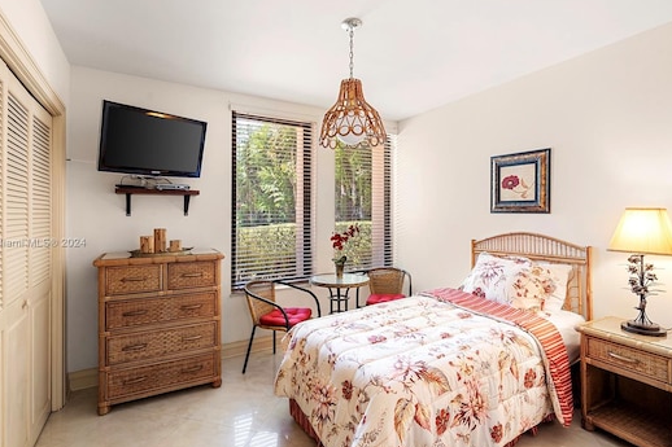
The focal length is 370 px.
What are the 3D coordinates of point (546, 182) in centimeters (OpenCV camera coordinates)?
(176, -34, 311)

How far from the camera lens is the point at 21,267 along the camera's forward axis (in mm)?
1957

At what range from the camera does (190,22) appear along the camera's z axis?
2.40 metres

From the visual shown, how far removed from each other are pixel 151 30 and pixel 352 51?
1.36 m

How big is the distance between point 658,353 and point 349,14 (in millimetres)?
2614

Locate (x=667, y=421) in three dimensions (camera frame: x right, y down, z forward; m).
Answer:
(2.09, 1.26, 2.27)

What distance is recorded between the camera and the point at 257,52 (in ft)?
9.23

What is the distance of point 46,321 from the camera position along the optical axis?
247 centimetres

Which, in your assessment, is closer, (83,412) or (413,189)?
(83,412)

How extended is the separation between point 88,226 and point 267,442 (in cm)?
223

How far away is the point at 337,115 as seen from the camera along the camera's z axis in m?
2.52

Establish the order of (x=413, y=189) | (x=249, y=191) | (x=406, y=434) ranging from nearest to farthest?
(x=406, y=434), (x=249, y=191), (x=413, y=189)

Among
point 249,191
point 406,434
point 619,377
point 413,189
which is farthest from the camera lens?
point 413,189

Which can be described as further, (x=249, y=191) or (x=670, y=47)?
(x=249, y=191)

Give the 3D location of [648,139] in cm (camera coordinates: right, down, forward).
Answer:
(209, -56, 252)

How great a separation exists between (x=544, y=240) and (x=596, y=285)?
525 mm

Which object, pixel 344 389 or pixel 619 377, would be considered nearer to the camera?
pixel 344 389

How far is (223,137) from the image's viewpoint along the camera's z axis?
11.9 feet

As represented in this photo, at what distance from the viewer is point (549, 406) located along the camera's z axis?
7.46 ft

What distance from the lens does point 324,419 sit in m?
1.93

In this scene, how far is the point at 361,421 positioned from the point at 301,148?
305 cm

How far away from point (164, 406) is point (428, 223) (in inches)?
124

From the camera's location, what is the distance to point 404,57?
291 centimetres
